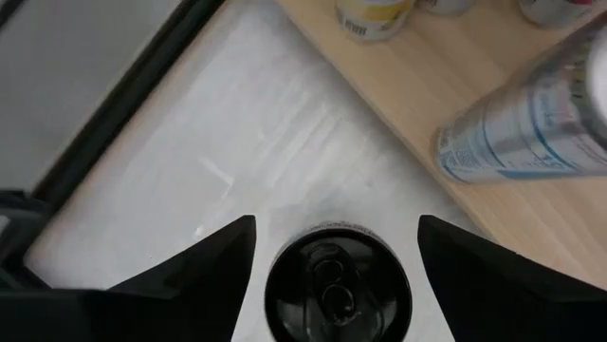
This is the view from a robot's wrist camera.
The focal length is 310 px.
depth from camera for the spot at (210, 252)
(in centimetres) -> 7.4 centimetres.
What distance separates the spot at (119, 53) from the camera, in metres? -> 0.287 metres.
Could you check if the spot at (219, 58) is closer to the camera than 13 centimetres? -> No.
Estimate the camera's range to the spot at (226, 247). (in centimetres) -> 7.8 centimetres.
